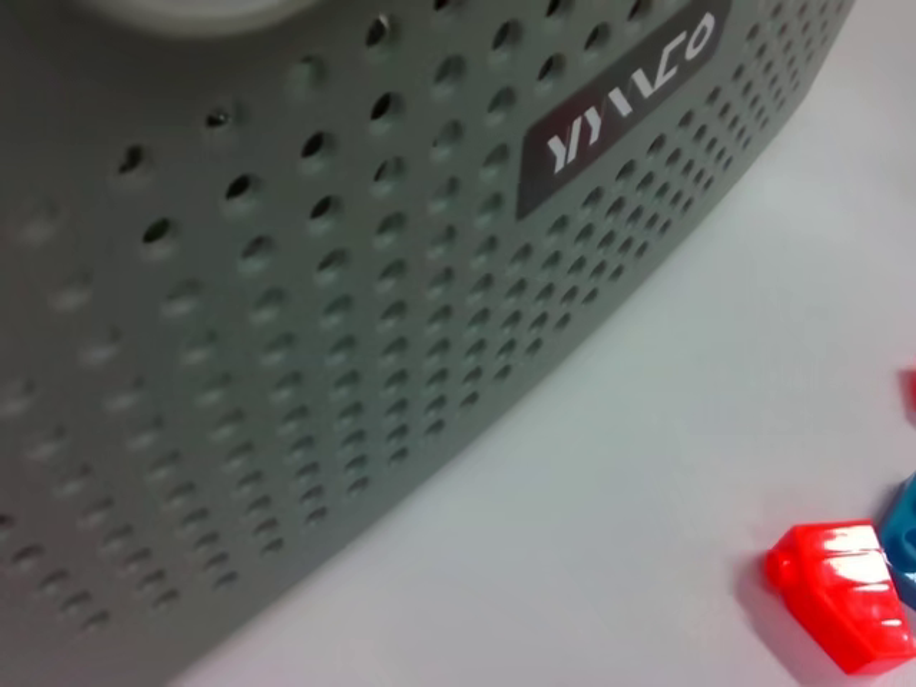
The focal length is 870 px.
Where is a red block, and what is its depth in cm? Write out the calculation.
Position in the image: (843, 593)
Opposite edges: (793, 616), (892, 579)
Apparent size = √((892 - 793)² + (616 - 579)²) = 106 px
Real size ≈ 2.3 cm
Depth = focal length · real size / apparent size = 870 · 2.3 / 106 = 18.9 cm
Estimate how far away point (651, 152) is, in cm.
17.9
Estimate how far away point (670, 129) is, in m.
0.18
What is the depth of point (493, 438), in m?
0.23
